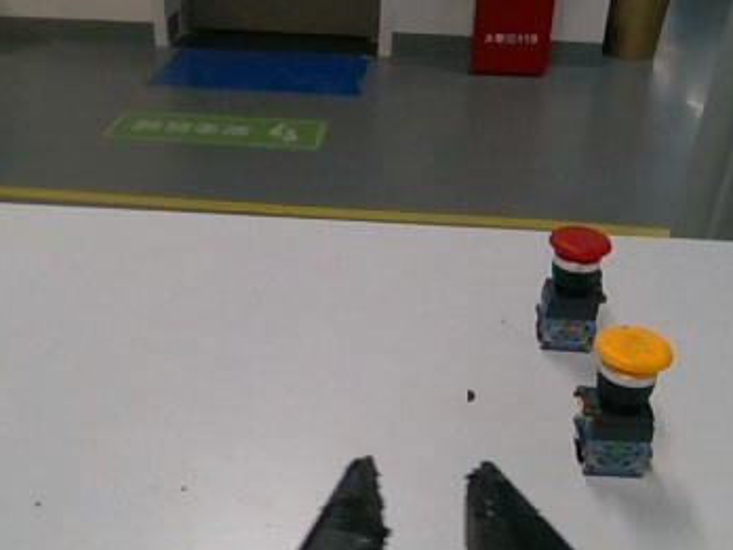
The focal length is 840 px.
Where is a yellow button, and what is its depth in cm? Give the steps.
Pixel: (630, 350)
Edges: (597, 350), (672, 350)
Span in the image = 672 − 597 = 75 px
Real span ≈ 3.6 cm
Depth = focal length × real span / span in the image = 840 × 3.6 / 75 = 40.3 cm
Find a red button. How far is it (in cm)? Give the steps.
Pixel: (582, 245)
Edges: (552, 245), (611, 245)
Span in the image = 611 − 552 = 59 px
Real span ≈ 3.5 cm
Depth = focal length × real span / span in the image = 840 × 3.5 / 59 = 49.8 cm
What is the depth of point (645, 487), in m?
0.430
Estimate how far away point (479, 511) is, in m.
0.088
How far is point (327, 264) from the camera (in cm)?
62.3
